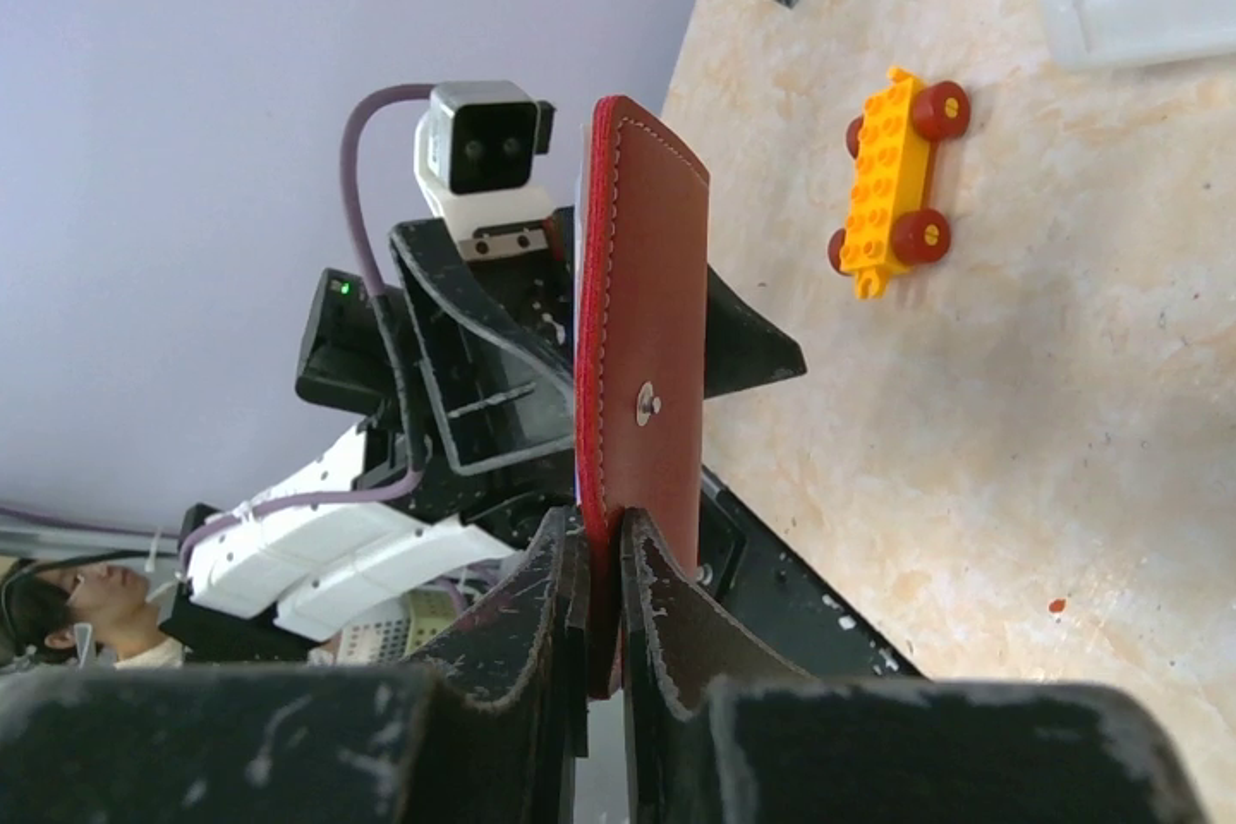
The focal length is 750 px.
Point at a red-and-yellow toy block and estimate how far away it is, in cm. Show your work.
Pixel: (895, 236)
Edge pixels: (881, 296), (916, 77)
Span in the image = sqrt((916 - 881)**2 + (296 - 77)**2) = 222 px
Actual span ~ 11.1 cm
Distance from the camera = focal length * actual span / span in the image = 750 * 11.1 / 222 = 37.5 cm
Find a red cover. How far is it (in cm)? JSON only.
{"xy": [648, 181], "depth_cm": 13.1}
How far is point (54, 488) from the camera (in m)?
0.689
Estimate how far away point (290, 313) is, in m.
0.701
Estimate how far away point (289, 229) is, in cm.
67.6
